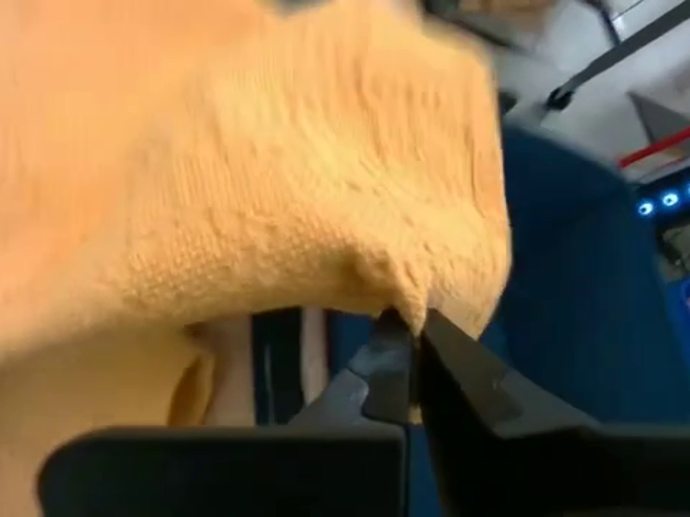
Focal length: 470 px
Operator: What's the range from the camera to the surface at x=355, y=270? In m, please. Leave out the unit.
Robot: 0.108
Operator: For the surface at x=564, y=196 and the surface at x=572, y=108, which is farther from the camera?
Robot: surface at x=572, y=108
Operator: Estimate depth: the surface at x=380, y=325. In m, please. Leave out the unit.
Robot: 0.097
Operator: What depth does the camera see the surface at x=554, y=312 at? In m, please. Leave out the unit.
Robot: 0.374
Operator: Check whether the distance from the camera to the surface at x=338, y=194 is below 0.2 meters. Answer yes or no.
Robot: yes
